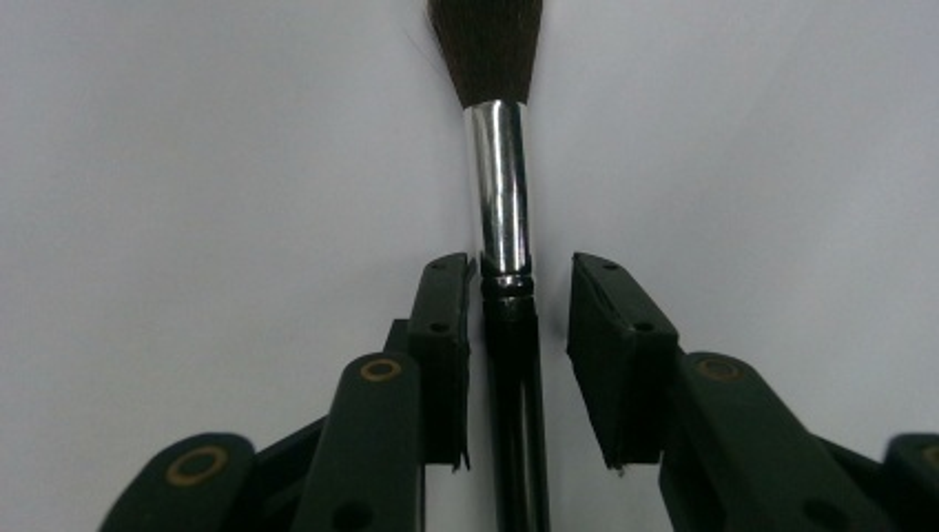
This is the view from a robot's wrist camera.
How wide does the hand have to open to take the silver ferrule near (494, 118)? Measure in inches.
About 0.4 inches, judging by the image.
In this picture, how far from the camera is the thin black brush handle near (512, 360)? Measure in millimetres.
Estimated at 95 millimetres.
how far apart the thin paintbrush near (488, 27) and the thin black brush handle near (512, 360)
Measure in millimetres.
I'd say 68 millimetres.
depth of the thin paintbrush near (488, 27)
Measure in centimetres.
It's about 9.8 centimetres away.
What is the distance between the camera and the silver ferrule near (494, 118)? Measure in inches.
Approximately 3.9 inches.
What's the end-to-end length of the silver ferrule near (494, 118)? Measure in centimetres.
close to 4.0 centimetres
